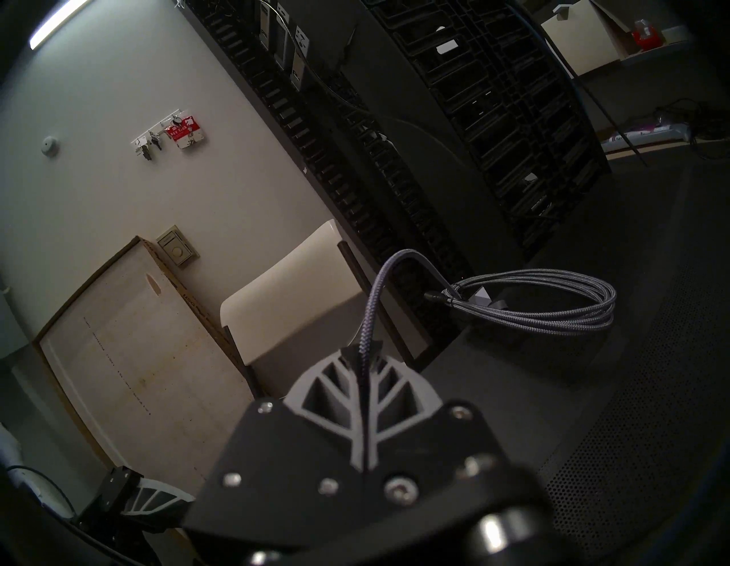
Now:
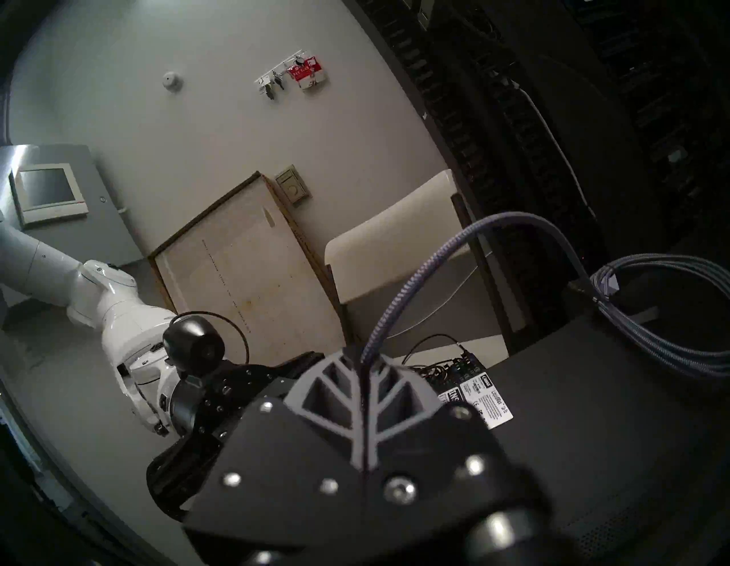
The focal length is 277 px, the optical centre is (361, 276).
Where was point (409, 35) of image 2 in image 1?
[284, 95]
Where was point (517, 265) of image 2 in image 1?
[408, 295]
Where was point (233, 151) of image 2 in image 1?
[111, 216]
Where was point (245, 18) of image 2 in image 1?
[123, 78]
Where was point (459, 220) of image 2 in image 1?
[348, 265]
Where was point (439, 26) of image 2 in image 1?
[311, 86]
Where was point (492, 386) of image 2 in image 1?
hidden
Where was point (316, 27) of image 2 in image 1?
[192, 87]
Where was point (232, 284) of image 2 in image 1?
[121, 363]
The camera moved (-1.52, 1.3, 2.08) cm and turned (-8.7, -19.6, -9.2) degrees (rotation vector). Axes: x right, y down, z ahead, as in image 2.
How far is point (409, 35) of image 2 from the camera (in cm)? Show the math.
Match in image 1: (284, 95)
Lens distortion: too large to triangulate
Depth by eye: about 78.1 cm
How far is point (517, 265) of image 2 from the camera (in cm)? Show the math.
Match in image 1: (408, 295)
Lens distortion: small
With the camera's turn undone = (408, 295) rotated by (8.7, 19.6, 9.2) degrees = (515, 269)
Parallax in y = 269 - 265 = 4 px, too small to triangulate
Depth by eye: about 95.4 cm
